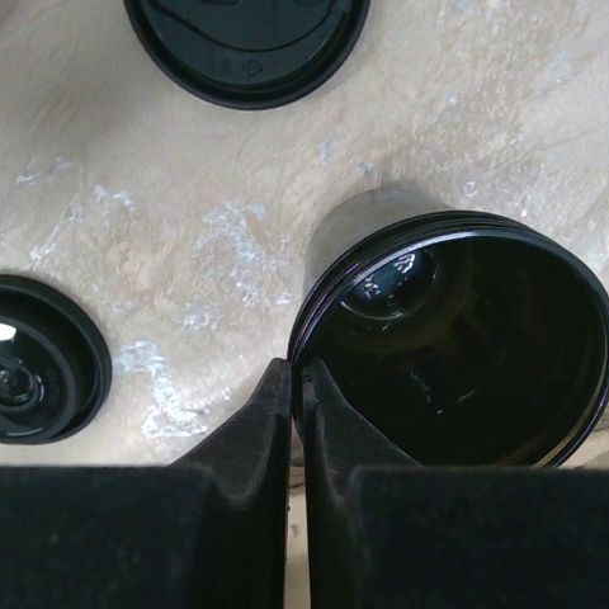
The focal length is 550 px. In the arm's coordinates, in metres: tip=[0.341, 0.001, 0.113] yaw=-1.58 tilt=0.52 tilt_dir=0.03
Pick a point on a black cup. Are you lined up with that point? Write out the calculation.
Black cup: at (459, 324)
Where the gripper would land: (305, 261)
Error right in the image ≈ 0.055 m
Error up in the image ≈ -0.005 m
Image right, in the arm's axes = (cos(yaw), sin(yaw)) = (cos(-1.58), sin(-1.58)) = (-0.009, -1.000)
Image up, in the arm's axes = (-sin(yaw), cos(yaw)) = (1.000, -0.009)
Move = error right * image right + error up * image up = 0.055 * (-0.009, -1.000) + (-0.005) * (1.000, -0.009) = (-0.005, -0.055) m
New position = tip + move = (0.341, 0.001) + (-0.005, -0.055) = (0.336, -0.054) m
Distance to move = sqrt((-0.005)^2 + (-0.055)^2) = 0.055 m
Lined up (within 0.02 m)? 0.055 >= 0.02, so no
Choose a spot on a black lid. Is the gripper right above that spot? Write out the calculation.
Black lid: at (10, 348)
Where the gripper would land: (305, 261)
Error right in the image ≈ -0.130 m
Error up in the image ≈ -0.034 m
Image right, in the arm's axes = (cos(yaw), sin(yaw)) = (cos(-1.58), sin(-1.58)) = (-0.009, -1.000)
Image up, in the arm's axes = (-sin(yaw), cos(yaw)) = (1.000, -0.009)
Move = error right * image right + error up * image up = -0.130 * (-0.009, -1.000) + (-0.034) * (1.000, -0.009) = (-0.033, 0.130) m
New position = tip + move = (0.341, 0.001) + (-0.033, 0.130) = (0.308, 0.131) m
Distance to move = sqrt((-0.033)^2 + 0.130^2) = 0.134 m
Lined up (within 0.02 m)? 0.134 >= 0.02, so no
